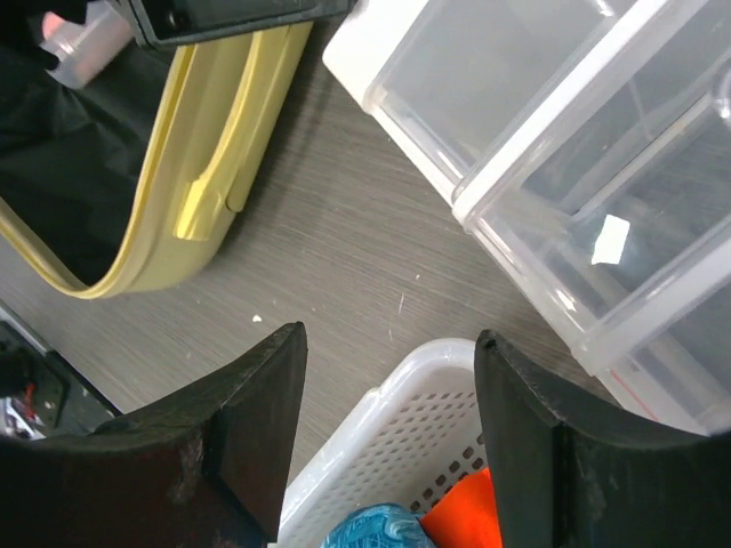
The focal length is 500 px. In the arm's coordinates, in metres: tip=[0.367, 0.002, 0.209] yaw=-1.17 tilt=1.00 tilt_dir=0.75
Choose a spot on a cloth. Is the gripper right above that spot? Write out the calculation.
Cloth: pixel (459, 524)
Going straight down, the gripper lands at: (534, 316)
Gap right in the image ≈ -0.017 m
Gap up in the image ≈ -0.101 m
Image right, in the arm's axes = (cos(yaw), sin(yaw)) = (cos(-1.17), sin(-1.17)) = (0.390, -0.921)
Image up, in the arm's axes = (-sin(yaw), cos(yaw)) = (0.921, 0.390)
Move = gap right × image right + gap up × image up = -0.017 × (0.390, -0.921) + (-0.101) × (0.921, 0.390) = (-0.100, -0.024) m
New position = tip + move = (0.367, 0.002) + (-0.100, -0.024) = (0.267, -0.022) m
Length of the move = √((-0.100)² + (-0.024)²) = 0.103 m
Lined up (within 0.02 m)? 0.103 ≥ 0.02, so no
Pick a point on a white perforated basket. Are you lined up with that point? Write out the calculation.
White perforated basket: pixel (402, 450)
Going straight down, the gripper lands at: (534, 316)
Gap right in the image ≈ -0.070 m
Gap up in the image ≈ -0.082 m
Image right, in the arm's axes = (cos(yaw), sin(yaw)) = (cos(-1.17), sin(-1.17)) = (0.390, -0.921)
Image up, in the arm's axes = (-sin(yaw), cos(yaw)) = (0.921, 0.390)
Move = gap right × image right + gap up × image up = -0.070 × (0.390, -0.921) + (-0.082) × (0.921, 0.390) = (-0.103, 0.032) m
New position = tip + move = (0.367, 0.002) + (-0.103, 0.032) = (0.264, 0.034) m
Length of the move = √((-0.103)² + 0.032²) = 0.108 m
Lined up (within 0.02 m)? 0.108 ≥ 0.02, so no
